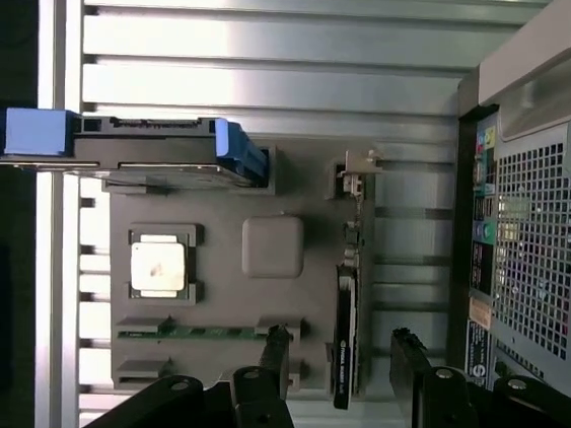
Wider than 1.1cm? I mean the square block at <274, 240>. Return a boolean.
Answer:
true
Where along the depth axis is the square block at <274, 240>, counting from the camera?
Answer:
19.0cm
